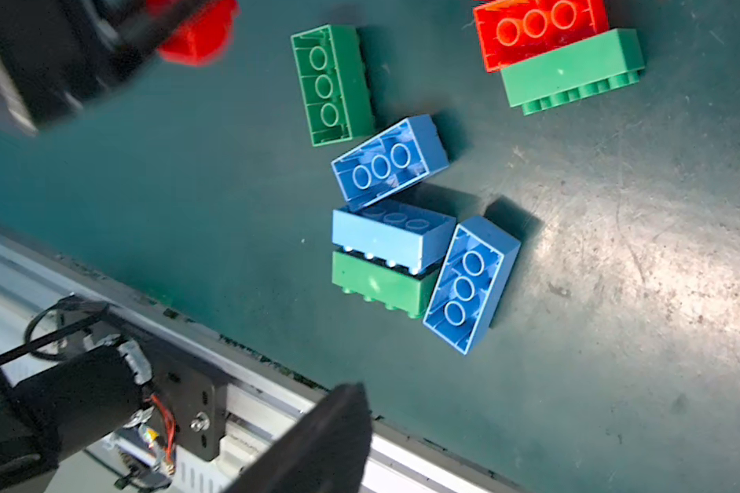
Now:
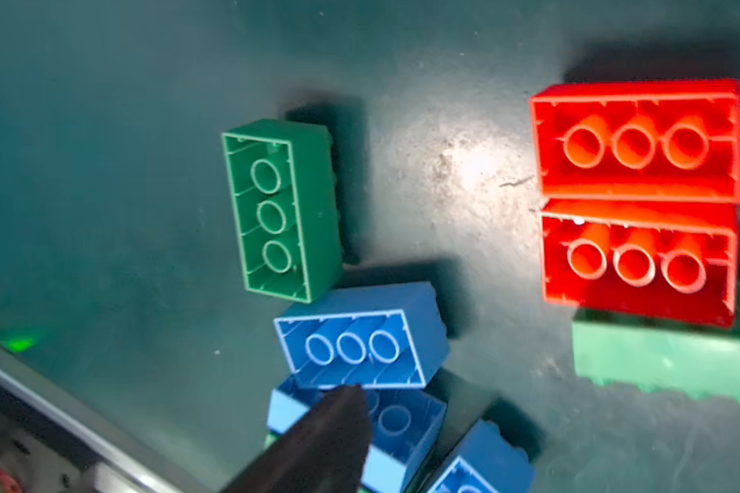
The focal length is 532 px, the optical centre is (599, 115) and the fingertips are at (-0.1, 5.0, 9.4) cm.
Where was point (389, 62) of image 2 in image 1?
out of view
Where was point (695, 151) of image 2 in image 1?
out of view
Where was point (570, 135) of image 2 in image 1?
out of view
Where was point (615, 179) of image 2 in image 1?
out of view
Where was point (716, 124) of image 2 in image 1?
out of view
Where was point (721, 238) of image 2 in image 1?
out of view
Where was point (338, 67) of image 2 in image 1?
out of view
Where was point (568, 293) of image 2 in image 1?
[502, 61]
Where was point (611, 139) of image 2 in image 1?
out of view
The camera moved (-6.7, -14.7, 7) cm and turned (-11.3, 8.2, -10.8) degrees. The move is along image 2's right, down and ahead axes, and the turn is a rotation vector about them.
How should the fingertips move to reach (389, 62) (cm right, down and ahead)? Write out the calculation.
Match in image 1: out of view, so can't triangulate
Depth by eye ≈ 20.4 cm
Right of the camera = (x − centre x) × depth ÷ focal length = (389 − 599) × 20.4 ÷ 532 = -8.1 cm
Down from the camera = (y − centre y) × depth ÷ focal length = (62 − 115) × 20.4 ÷ 532 = -2.0 cm
Offset = (right, down, depth) − fingertips = (-8.1, -2.0, 20.4) − (-0.1, 5.0, 9.4) = (-8.0, -7.0, 11.0) cm
Would closing now pinch that exact spot? no
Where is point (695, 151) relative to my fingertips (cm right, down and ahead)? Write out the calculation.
Match in image 1: out of view, so can't triangulate
Depth by eye ≈ 16.3 cm
Right of the camera = (x − centre x) × depth ÷ focal length = (695 − 599) × 16.3 ÷ 532 = 2.9 cm
Down from the camera = (y − centre y) × depth ÷ focal length = (151 − 115) × 16.3 ÷ 532 = 1.1 cm
Offset = (right, down, depth) − fingertips = (2.9, 1.1, 16.3) − (-0.1, 5.0, 9.4) = (3.0, -3.9, 6.9) cm
Would closing now pinch that exact spot? no
